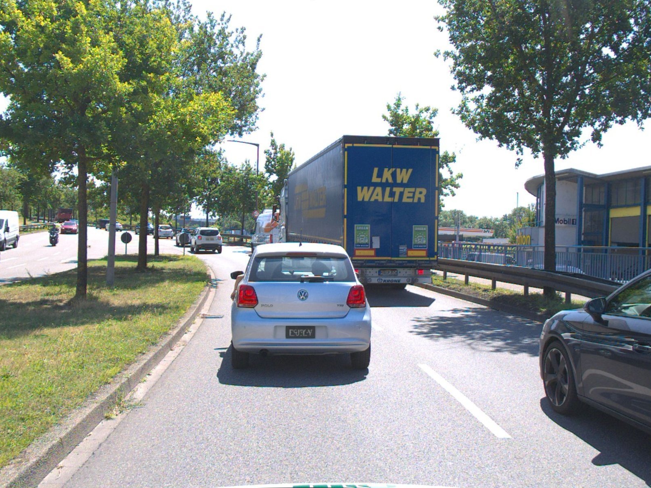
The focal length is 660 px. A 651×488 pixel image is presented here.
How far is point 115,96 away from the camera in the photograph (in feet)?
38.1

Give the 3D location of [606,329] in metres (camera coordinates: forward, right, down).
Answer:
(5.23, 2.21, 0.64)

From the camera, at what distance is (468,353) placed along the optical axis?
899cm

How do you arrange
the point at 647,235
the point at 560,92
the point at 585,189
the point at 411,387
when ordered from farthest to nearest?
the point at 585,189
the point at 647,235
the point at 560,92
the point at 411,387

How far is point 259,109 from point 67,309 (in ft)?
46.2

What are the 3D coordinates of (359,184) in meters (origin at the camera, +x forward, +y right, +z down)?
(16.86, 0.87, -1.45)

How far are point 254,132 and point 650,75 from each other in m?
13.1

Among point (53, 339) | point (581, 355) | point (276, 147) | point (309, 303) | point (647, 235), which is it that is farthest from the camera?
point (276, 147)

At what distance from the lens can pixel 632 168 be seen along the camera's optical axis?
33996 millimetres

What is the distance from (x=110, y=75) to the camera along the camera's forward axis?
38.0 feet

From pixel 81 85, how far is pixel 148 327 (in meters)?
4.60

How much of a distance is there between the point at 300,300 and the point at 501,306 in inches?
333

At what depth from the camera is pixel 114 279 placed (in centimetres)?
2037

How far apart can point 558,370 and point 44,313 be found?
30.6ft

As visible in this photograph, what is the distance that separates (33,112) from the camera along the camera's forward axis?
38.7ft

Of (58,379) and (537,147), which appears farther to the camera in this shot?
(537,147)

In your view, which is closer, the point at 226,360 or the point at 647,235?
the point at 226,360

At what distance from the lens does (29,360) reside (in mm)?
7178

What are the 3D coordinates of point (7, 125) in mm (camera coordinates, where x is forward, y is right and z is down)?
(11341, -5562, -1977)

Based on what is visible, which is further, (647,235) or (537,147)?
(647,235)

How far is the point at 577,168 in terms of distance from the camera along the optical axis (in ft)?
122

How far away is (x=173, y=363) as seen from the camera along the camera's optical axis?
26.7 feet

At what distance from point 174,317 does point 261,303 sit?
393 cm
